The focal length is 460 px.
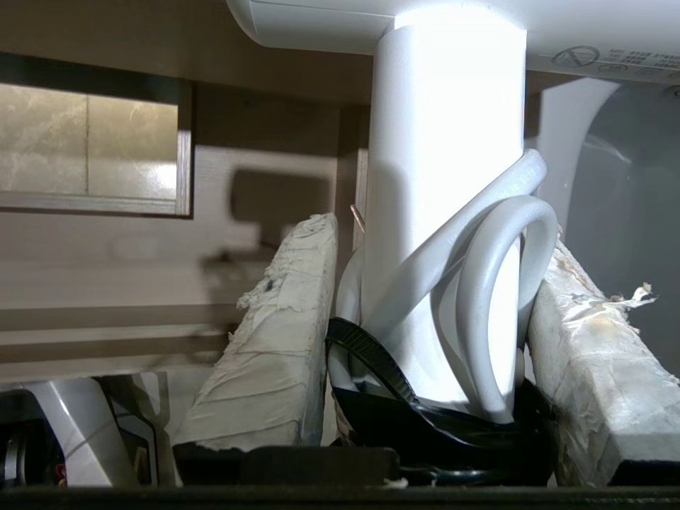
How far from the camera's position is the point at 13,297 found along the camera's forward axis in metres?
0.68

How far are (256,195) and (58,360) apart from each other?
1.170 ft

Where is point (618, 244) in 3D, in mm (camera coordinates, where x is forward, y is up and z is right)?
(968, 24, 627)

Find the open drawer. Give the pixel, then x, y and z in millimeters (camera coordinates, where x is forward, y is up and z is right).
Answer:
(74, 283), at (700, -41, -381)

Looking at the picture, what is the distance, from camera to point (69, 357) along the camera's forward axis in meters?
0.56

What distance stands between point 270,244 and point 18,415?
0.44m

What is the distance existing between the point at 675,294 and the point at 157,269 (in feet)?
3.26

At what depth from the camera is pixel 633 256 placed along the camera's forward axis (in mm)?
956

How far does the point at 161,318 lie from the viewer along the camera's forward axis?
0.68 meters

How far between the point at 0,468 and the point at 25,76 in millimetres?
578

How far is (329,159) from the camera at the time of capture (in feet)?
2.59

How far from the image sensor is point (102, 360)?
56.4cm

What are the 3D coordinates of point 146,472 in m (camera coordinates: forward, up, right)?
(0.843, -0.384, -0.340)

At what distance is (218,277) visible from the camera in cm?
76.4

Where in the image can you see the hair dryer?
(445, 213)

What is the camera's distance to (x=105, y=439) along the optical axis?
30.41 inches
